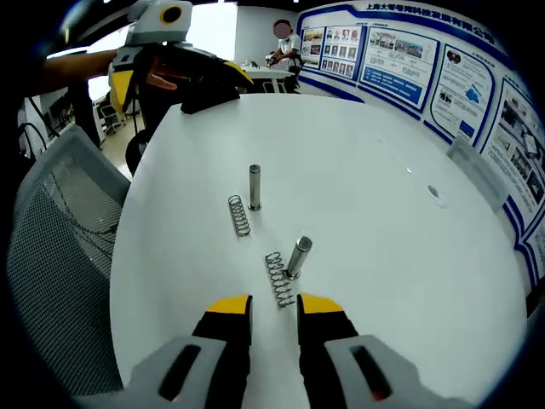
How far away from the viewer does the point at <162, 200> sit?
0.212 m
Depth estimate for the point at <180, 239>, please.
0.177 m
Tell me how far it is between the point at <392, 214> and the point at <180, 239>.
0.286 m
farther from camera: the point at <329, 89> or the point at <280, 72>?
the point at <329, 89>
quick q: the point at <319, 270> farther from cam than the point at <392, 214>? Reply YES or NO.
NO
How far is the point at <318, 187> from me, looking through this camera?
0.253 m
Measure the point at <162, 200> to the point at <280, 72>, straight line.
2.148 m
